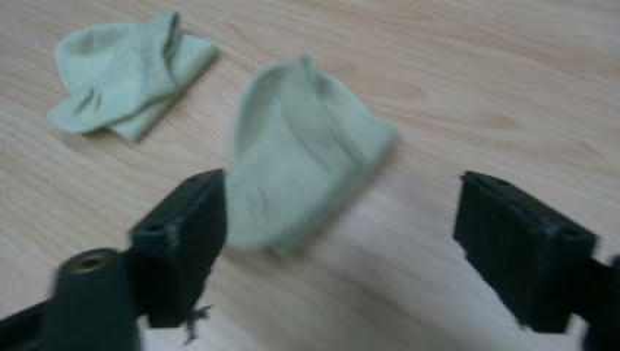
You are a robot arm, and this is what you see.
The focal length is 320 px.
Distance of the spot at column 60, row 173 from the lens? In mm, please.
173 mm
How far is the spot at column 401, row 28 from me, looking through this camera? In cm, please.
20.4 cm
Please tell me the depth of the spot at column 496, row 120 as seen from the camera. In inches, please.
6.5 in
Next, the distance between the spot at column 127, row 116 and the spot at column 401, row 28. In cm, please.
17.4 cm
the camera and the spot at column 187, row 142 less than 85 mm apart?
no
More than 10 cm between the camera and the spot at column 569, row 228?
no
